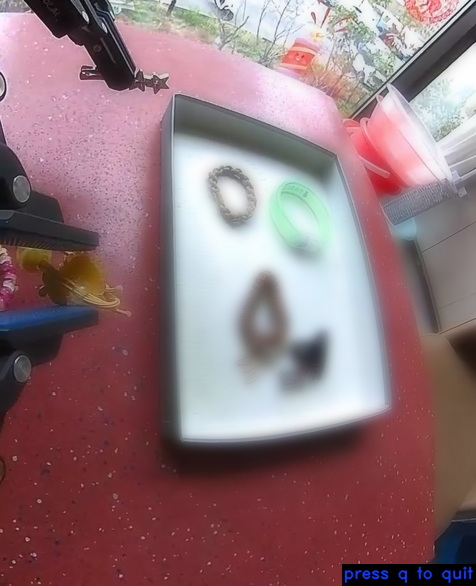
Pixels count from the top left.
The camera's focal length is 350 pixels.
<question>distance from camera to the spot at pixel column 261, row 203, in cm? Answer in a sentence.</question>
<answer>It's about 34.0 centimetres away.</answer>
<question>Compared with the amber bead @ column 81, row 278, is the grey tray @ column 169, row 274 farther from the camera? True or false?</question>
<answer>True</answer>
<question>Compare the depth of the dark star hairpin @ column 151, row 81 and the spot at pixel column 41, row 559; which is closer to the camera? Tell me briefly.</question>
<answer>the spot at pixel column 41, row 559</answer>
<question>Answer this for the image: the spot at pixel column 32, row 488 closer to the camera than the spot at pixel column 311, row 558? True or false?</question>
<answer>True</answer>
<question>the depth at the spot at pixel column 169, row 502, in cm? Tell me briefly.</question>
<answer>Looks like 20.7 centimetres.</answer>
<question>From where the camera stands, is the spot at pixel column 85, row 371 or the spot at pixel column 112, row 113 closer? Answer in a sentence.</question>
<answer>The spot at pixel column 85, row 371 is closer to the camera.</answer>
